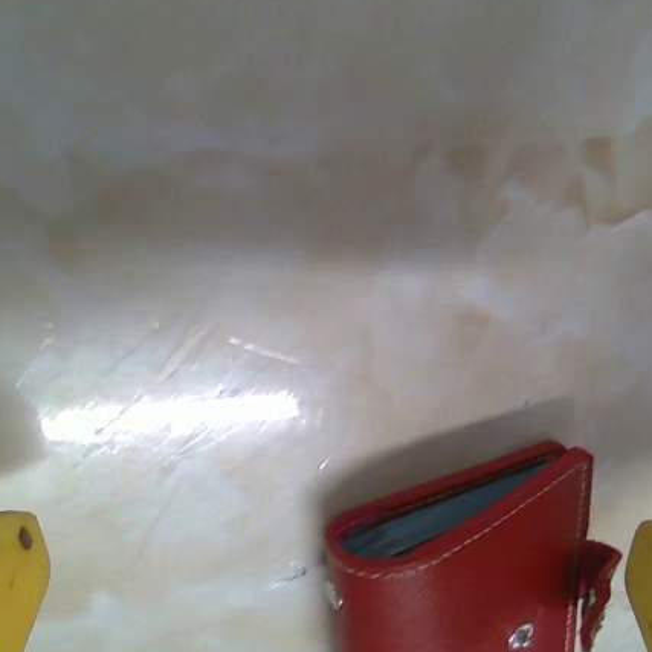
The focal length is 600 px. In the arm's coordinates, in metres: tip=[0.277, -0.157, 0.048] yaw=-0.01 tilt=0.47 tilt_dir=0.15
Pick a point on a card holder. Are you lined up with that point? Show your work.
Card holder: pixel (461, 574)
Where the gripper would land: (255, 431)
Offset right in the image: about 0.040 m
Offset up in the image: about -0.038 m
Image right, in the arm's axes = (cos(yaw), sin(yaw)) = (cos(-0.01), sin(-0.01)) = (1.000, -0.010)
Image up, in the arm's axes = (-sin(yaw), cos(yaw)) = (0.010, 1.000)
Move = offset right * image right + offset up * image up = 0.040 * (1.000, -0.010) + (-0.038) * (0.010, 1.000) = (0.040, -0.038) m
Target = tip + move = (0.277, -0.157) + (0.040, -0.038) = (0.317, -0.195) m
Length of the move = sqrt(0.040^2 + (-0.038)^2) = 0.055 m
Lined up (within 0.02 m)? 0.055 >= 0.02, so no
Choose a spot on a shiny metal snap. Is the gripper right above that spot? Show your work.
Shiny metal snap: pixel (519, 642)
Where the gripper would land: (255, 431)
Offset right in the image: about 0.066 m
Offset up in the image: about -0.074 m
Image right, in the arm's axes = (cos(yaw), sin(yaw)) = (cos(-0.01), sin(-0.01)) = (1.000, -0.010)
Image up, in the arm's axes = (-sin(yaw), cos(yaw)) = (0.010, 1.000)
Move = offset right * image right + offset up * image up = 0.066 * (1.000, -0.010) + (-0.074) * (0.010, 1.000) = (0.065, -0.075) m
Target = tip + move = (0.277, -0.157) + (0.065, -0.075) = (0.342, -0.232) m
Length of the move = sqrt(0.065^2 + (-0.075)^2) = 0.099 m
Lined up (within 0.02 m)? 0.099 >= 0.02, so no
